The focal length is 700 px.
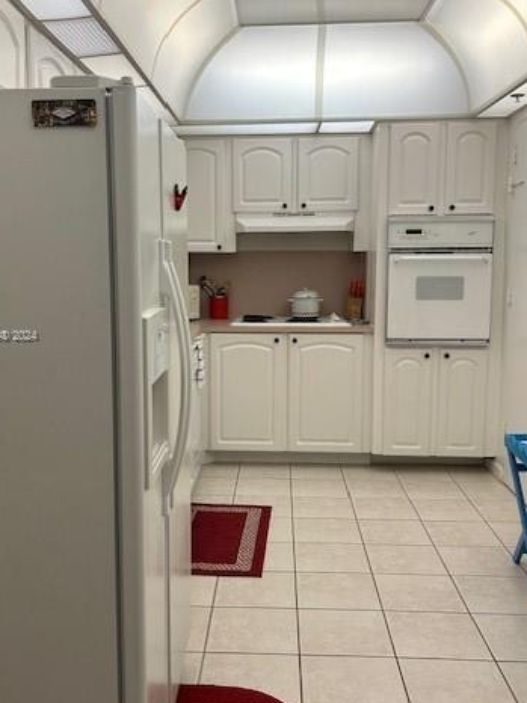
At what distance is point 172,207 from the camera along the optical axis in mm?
1990

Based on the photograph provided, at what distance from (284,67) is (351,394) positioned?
84.9 inches

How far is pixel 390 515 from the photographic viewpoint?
156 inches

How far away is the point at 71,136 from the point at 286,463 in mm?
3691

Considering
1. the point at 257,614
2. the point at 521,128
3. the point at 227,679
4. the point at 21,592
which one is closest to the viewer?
the point at 21,592

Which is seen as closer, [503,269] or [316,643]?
[316,643]

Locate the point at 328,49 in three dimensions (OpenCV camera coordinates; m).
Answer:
(0.40, -1.87, 4.32)

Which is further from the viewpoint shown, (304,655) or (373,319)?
(373,319)

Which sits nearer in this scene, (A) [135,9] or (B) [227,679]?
(B) [227,679]

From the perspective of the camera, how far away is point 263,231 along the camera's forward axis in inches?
191

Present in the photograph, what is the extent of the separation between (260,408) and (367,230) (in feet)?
4.63

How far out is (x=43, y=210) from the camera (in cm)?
146

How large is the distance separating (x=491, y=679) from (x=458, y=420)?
92.4 inches

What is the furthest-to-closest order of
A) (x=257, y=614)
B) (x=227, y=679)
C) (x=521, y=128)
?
(x=521, y=128) → (x=257, y=614) → (x=227, y=679)

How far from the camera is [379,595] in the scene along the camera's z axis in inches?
119

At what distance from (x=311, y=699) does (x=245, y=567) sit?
991mm

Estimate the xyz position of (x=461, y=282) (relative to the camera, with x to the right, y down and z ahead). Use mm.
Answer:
(1248, -437, 4494)

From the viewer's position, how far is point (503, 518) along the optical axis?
12.9 feet

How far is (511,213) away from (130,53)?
2.52 metres

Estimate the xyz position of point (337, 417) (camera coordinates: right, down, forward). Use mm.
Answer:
(491, 436, 4711)

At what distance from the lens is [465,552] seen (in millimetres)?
3472

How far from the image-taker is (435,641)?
2673 mm

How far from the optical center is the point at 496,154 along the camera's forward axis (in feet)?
14.6
